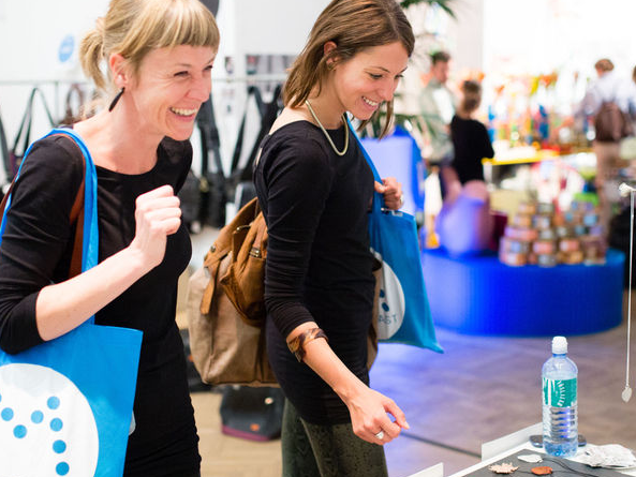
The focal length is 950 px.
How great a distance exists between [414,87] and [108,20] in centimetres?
764

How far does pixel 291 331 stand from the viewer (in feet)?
5.85

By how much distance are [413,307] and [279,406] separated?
7.46 feet

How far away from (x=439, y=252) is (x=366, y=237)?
4825 millimetres

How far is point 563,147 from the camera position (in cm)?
937

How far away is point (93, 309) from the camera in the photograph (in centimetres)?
140

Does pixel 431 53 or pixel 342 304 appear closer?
pixel 342 304

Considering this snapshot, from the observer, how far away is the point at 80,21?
18.1 ft

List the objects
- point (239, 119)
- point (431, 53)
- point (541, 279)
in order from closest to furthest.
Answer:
1. point (239, 119)
2. point (541, 279)
3. point (431, 53)

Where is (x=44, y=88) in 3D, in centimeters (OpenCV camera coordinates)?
(-161, -88, 561)

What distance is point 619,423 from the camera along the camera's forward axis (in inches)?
176

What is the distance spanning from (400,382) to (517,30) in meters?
7.10

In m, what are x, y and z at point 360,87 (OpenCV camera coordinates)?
(0.08, -0.29, 1.86)

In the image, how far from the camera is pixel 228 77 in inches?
186

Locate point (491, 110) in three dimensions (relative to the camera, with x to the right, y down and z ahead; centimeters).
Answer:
(171, -125, 941)

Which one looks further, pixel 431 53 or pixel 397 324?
pixel 431 53

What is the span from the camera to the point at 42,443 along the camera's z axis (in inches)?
55.2

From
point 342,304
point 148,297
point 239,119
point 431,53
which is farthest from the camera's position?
point 431,53

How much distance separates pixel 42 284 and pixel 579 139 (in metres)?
8.54

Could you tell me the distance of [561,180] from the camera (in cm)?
907

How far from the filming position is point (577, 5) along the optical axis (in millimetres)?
12449

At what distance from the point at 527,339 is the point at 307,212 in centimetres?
472

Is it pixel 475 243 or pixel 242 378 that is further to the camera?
pixel 475 243
